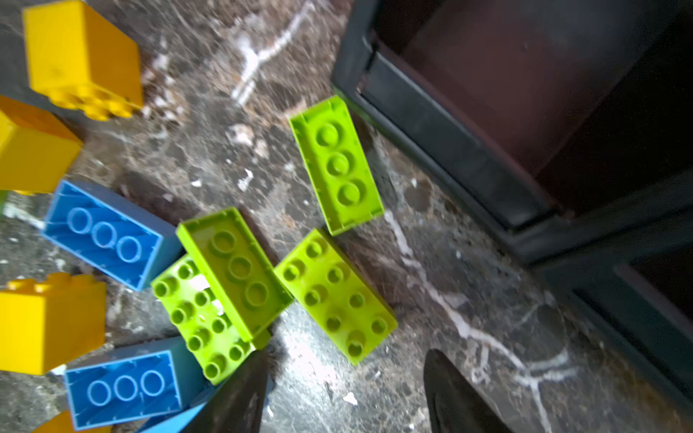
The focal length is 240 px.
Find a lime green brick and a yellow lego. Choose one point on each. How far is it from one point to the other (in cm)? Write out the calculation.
Lime green brick: at (217, 239), depth ≈ 13.2 cm
Yellow lego: at (83, 59), depth ≈ 11.9 cm
Offset across the image ≈ 10.3 cm
Depth offset = 13.2 - 11.9 = 1.3 cm
Total distance = √(offset across the image² + depth offset²) = √(10.3² + 1.3²) = 10.4 cm
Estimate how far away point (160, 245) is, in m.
0.13
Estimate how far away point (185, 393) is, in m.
0.13
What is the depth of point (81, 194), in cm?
13.6
